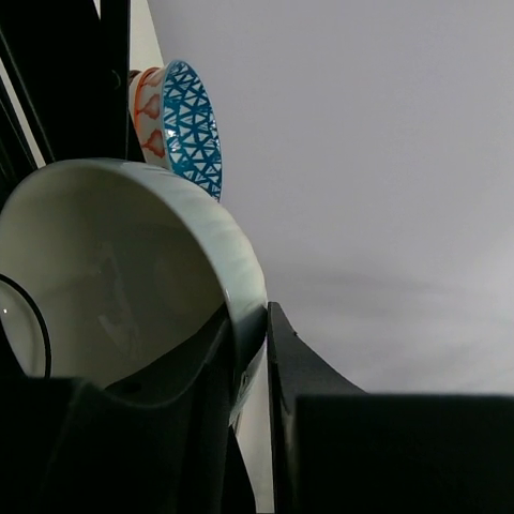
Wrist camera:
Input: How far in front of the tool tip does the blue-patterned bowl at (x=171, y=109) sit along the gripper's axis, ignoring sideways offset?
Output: 23 centimeters.
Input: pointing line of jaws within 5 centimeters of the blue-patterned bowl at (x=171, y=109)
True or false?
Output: False.
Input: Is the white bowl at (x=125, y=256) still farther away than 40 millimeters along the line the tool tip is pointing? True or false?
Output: False.
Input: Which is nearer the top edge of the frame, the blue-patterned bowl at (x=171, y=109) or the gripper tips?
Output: The blue-patterned bowl at (x=171, y=109).
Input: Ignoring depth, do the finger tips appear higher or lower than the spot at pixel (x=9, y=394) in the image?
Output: Higher.
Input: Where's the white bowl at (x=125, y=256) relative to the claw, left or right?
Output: Left.
